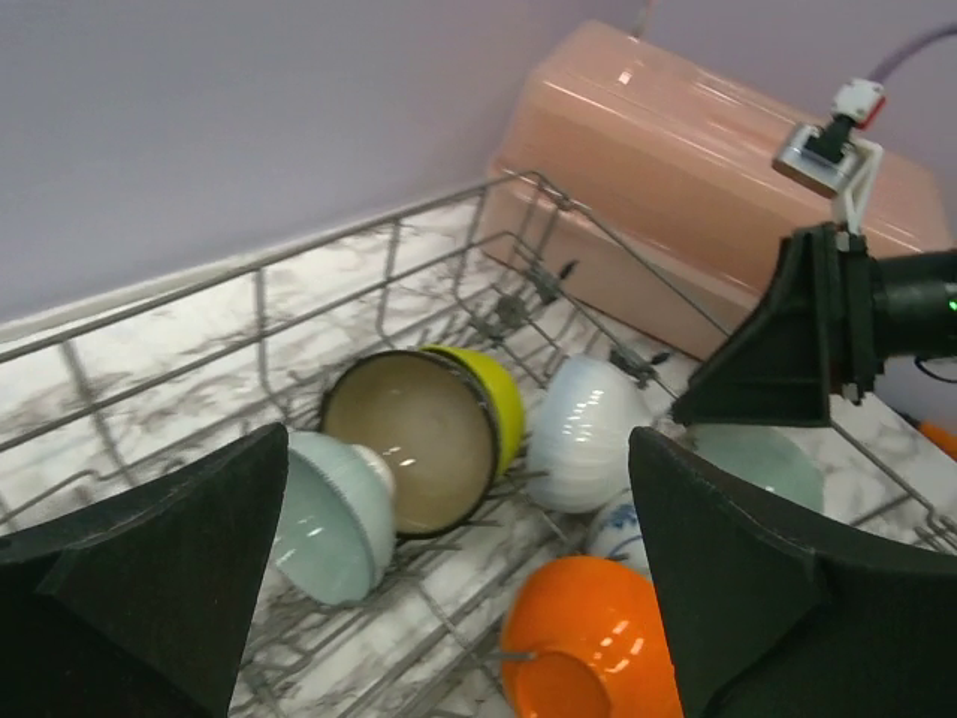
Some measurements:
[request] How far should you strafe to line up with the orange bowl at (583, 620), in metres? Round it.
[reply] right: 0.06
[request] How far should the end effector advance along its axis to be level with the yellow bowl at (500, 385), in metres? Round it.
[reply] 0.16
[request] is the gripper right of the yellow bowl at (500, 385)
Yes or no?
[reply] no
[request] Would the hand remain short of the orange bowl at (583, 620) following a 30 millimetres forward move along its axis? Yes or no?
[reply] no
